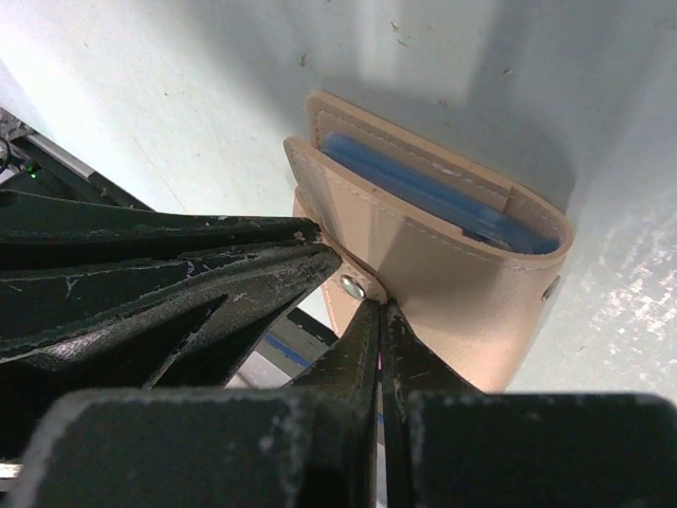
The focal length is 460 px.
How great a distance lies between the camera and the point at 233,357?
13.6 centimetres

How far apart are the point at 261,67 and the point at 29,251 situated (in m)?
0.072

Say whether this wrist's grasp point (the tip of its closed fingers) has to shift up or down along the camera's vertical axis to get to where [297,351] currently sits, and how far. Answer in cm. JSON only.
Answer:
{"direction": "down", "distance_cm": 4.8}

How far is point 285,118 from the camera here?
0.450ft

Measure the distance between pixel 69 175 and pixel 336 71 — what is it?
0.334 metres

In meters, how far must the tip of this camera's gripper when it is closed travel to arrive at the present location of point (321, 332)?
0.116

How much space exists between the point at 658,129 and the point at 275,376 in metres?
0.378

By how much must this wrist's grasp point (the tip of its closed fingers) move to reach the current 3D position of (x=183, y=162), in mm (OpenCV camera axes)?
(-84, -59, 66)

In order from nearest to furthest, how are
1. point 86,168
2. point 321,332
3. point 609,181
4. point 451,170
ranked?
point 609,181 < point 451,170 < point 321,332 < point 86,168

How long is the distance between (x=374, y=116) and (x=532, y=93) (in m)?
0.040

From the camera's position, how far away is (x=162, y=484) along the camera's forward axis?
3.2 centimetres

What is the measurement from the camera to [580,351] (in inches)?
4.78

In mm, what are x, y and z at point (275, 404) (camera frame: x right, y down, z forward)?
(-5, 11, 34)

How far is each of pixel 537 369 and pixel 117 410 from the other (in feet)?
0.449

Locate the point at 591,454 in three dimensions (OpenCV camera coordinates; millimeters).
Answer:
(18, 14, 30)

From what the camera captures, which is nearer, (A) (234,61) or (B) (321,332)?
(A) (234,61)

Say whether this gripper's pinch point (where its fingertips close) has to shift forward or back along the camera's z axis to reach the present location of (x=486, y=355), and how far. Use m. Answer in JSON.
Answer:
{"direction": "back", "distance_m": 0.024}

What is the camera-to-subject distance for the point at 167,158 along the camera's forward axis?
0.732 ft

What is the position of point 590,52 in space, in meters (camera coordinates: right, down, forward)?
(0.040, -0.032, 0.068)

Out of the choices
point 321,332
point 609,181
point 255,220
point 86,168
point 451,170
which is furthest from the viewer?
point 86,168

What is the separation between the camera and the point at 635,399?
32 millimetres

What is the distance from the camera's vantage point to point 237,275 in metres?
0.115

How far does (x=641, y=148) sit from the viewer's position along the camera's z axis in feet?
0.240

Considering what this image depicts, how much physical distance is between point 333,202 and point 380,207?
0.018m

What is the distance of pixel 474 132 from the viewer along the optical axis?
9.5cm

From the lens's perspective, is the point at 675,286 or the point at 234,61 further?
the point at 234,61

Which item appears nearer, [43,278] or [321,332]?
[43,278]
